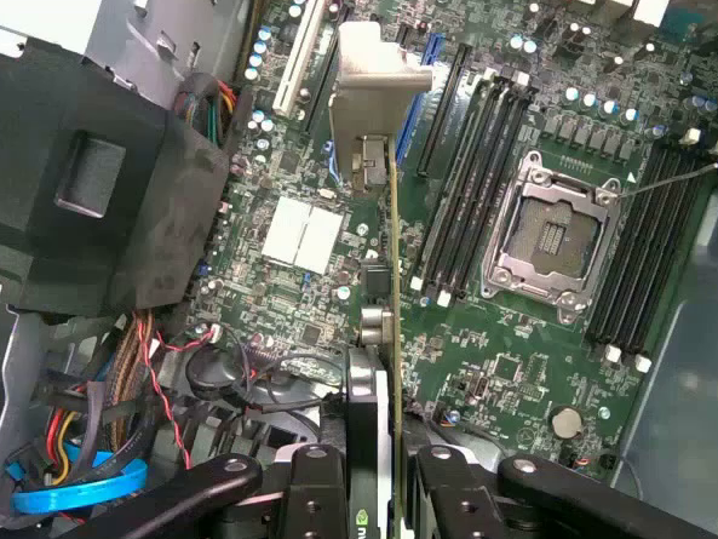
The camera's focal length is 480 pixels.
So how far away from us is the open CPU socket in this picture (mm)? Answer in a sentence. The distance between the camera and the open CPU socket comes out to 361 millimeters.
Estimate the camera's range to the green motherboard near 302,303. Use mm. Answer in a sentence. From where the picture was taken, the green motherboard near 302,303 is about 354 millimeters away.
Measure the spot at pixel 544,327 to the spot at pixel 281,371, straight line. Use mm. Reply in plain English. Straight-line distance, the spot at pixel 544,327 to the spot at pixel 281,371: 199 millimeters.
